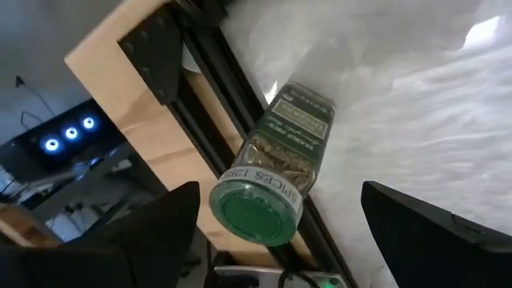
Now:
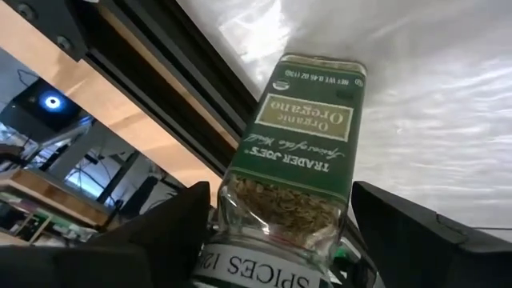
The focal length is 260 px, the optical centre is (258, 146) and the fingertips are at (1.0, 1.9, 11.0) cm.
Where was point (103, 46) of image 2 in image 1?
[184, 98]
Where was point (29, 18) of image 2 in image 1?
[145, 76]
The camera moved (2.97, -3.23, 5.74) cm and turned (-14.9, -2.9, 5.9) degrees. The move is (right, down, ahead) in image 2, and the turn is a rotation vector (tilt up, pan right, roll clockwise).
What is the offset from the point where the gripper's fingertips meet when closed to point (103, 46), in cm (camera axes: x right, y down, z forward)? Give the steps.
In image 1: (184, 98)
Lens distortion: small
Corrected for the turn = (184, 98) rotated by (14.9, 2.9, -5.9) degrees = (184, 32)
Parallax in x = 184 - 103 = 81 px
Pixels from centre = 184 - 258 = -74 px
Depth = (focal length × move right - pixels from centre × move ahead) / parallax = (260 × 2.97 - (-74) × 5.74) / 81 = (772.2 - (-424.76)) / 81 = 1196.96 / 81 = 14.8 cm
Right of the camera = (x - centre x) × depth / focal length = (103 - 258) × 14.8 / 260 = -8.8 cm
Down from the camera = (y - centre y) × depth / focal length = (46 - 146) × 14.8 / 260 = -5.7 cm
From the fingertips = (right, down, depth) - fingertips = (-8.8, -5.7, 14.8) - (1.0, 1.9, 11.0) = (-9.8, -7.6, 3.8) cm
Would closing now pinch that exact spot? no
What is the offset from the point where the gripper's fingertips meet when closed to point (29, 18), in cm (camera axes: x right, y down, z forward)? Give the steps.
In image 1: (145, 76)
Lens distortion: small
Corrected for the turn = (145, 76) rotated by (14.9, 2.9, -5.9) degrees = (139, 12)
Parallax in x = 139 - 29 = 110 px
Pixels from centre = 139 - 258 = -119 px
Depth = (focal length × move right - pixels from centre × move ahead) / parallax = (260 × 2.97 - (-119) × 5.74) / 110 = (772.2 - (-683.06)) / 110 = 1455.26 / 110 = 13.2 cm
Right of the camera ≈ -11.8 cm
Down from the camera ≈ -6.6 cm
From the fingertips = (right, down, depth) - fingertips = (-11.8, -6.6, 13.2) - (1.0, 1.9, 11.0) = (-12.8, -8.5, 2.2) cm
Would closing now pinch that exact spot? no
